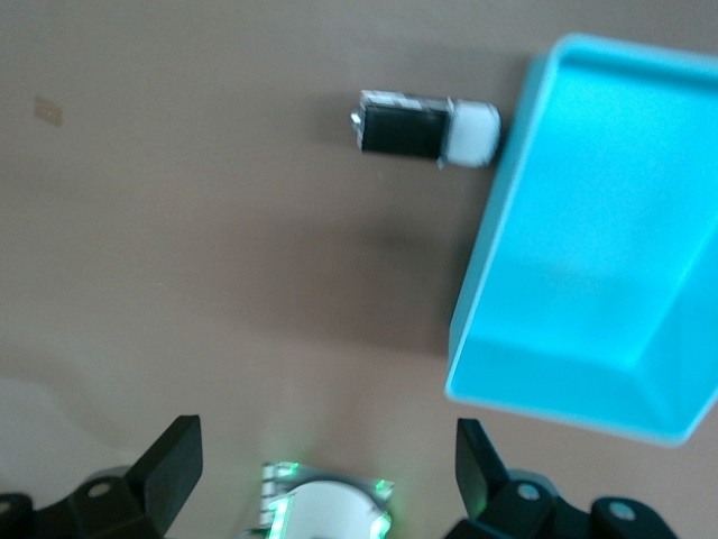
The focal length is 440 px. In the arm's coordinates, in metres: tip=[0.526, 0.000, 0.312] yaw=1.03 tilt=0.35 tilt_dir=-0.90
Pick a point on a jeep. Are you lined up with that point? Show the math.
Jeep: at (426, 128)
Where the gripper would land: (386, 199)
Error right in the picture ≈ 0.036 m
Error up in the picture ≈ 0.075 m
Picture right, in the arm's axes = (cos(yaw), sin(yaw)) = (cos(1.03), sin(1.03)) = (0.515, 0.857)
Picture up, in the arm's axes = (-sin(yaw), cos(yaw)) = (-0.857, 0.515)
Move = error right × picture right + error up × picture up = 0.036 × (0.515, 0.857) + 0.075 × (-0.857, 0.515) = (-0.046, 0.069) m
Goal = tip + move = (0.526, 0.000) + (-0.046, 0.069) = (0.480, 0.069) m
Distance to move = √((-0.046)² + 0.069²) = 0.083 m
Lined up (within 0.02 m)? 0.083 ≥ 0.02, so no
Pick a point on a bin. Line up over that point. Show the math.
Bin: at (594, 258)
Where the gripper would land: (386, 199)
Error right in the picture ≈ 0.217 m
Error up in the picture ≈ -0.056 m
Picture right, in the arm's axes = (cos(yaw), sin(yaw)) = (cos(1.03), sin(1.03)) = (0.515, 0.857)
Picture up, in the arm's axes = (-sin(yaw), cos(yaw)) = (-0.857, 0.515)
Move = error right × picture right + error up × picture up = 0.217 × (0.515, 0.857) + (-0.056) × (-0.857, 0.515) = (0.160, 0.157) m
Goal = tip + move = (0.526, 0.000) + (0.160, 0.157) = (0.686, 0.157) m
Distance to move = √(0.160² + 0.157²) = 0.224 m
Lined up before moving (within 0.02 m)? 0.224 ≥ 0.02, so no
